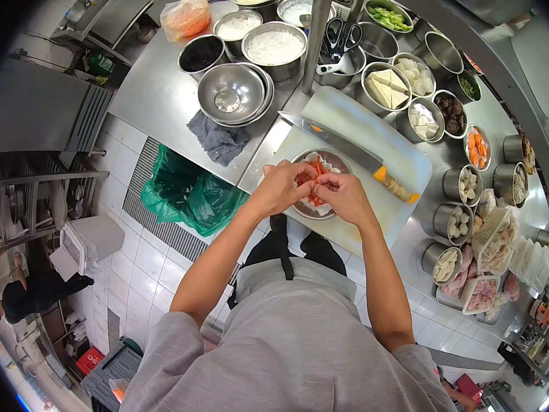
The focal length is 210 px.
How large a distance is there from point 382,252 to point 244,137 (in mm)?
421

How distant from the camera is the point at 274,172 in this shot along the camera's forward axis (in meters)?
0.37

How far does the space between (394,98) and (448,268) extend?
0.51 meters

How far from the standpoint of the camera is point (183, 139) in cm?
55.2

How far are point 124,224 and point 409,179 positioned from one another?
2.07 meters

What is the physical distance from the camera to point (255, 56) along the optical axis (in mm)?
455

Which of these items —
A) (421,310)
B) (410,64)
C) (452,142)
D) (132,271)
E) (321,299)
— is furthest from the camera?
(132,271)

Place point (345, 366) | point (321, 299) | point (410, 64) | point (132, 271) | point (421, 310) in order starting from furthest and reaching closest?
point (132, 271)
point (421, 310)
point (410, 64)
point (321, 299)
point (345, 366)

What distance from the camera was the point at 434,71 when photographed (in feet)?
1.30

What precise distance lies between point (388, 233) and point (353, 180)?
0.798 feet

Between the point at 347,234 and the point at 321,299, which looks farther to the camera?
the point at 347,234

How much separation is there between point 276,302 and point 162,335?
8.33 inches

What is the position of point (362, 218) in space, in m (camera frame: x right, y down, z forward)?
(0.155, 0.022, 0.349)

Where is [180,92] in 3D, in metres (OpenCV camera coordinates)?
(-0.293, -0.351, 0.538)

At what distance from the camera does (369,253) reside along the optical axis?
353mm

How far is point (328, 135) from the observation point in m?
0.48

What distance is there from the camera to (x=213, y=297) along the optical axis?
34.4 cm

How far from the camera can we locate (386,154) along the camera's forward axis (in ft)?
1.54

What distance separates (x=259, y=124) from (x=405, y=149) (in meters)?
0.41

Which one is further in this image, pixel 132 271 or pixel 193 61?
pixel 132 271

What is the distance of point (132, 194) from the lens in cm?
154.1

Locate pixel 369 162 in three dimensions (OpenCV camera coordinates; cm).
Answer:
(23.2, -10.9, 47.6)
